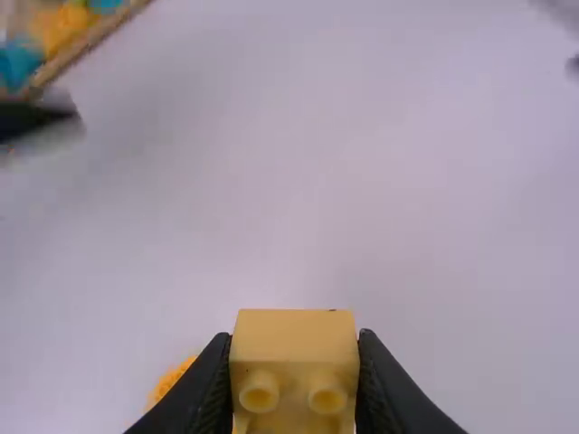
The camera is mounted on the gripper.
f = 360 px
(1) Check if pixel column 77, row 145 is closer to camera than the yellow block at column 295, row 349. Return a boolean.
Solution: False
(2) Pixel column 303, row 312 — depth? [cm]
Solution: 9.5 centimeters.
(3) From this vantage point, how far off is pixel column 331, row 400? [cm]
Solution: 8.3 centimeters.
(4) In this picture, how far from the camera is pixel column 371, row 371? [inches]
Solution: 2.8 inches.
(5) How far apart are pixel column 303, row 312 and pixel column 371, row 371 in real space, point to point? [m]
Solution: 0.027 meters.
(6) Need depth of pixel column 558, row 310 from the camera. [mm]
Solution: 249 millimeters.
